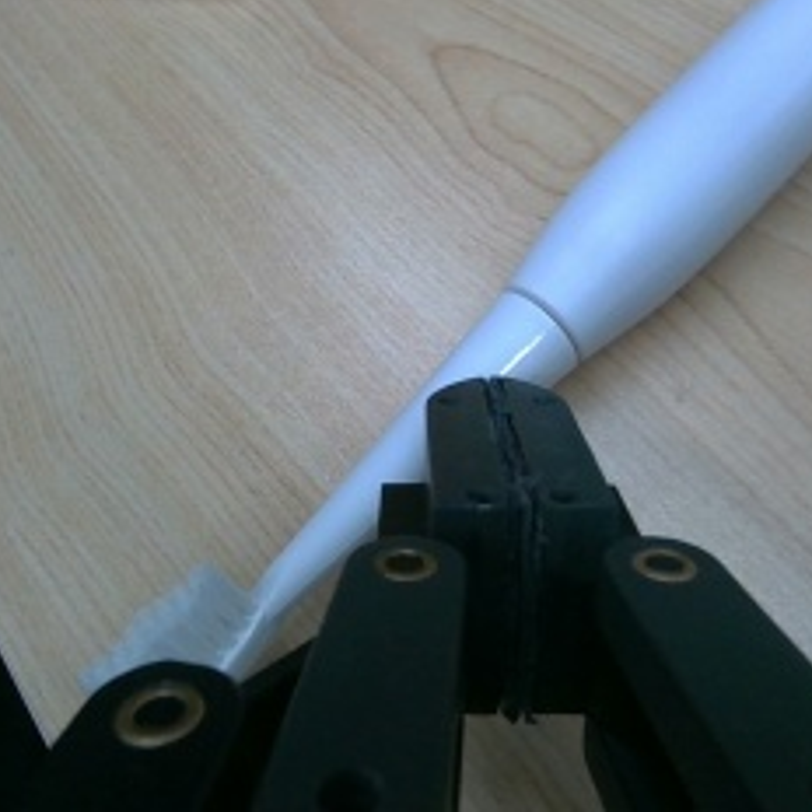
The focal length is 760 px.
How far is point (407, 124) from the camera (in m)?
0.15
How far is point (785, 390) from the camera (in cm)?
11.9
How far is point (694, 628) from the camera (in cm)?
6.2
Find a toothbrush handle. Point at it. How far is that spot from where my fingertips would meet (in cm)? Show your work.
Where the fingertips would meet: at (485, 435), depth ≈ 11.2 cm
Toothbrush handle: at (691, 173), depth ≈ 11.9 cm
Ahead = object depth - fingertip depth = 11.9 - 11.2 = 0.7 cm
Right of the fingertips ≈ 3.3 cm
Down from the fingertips ≈ -4.1 cm
Straight-line distance = sqrt(ahead^2 + right^2 + down^2) = sqrt(0.7^2 + 3.3^2 + (-4.1)^2) = 5.3 cm
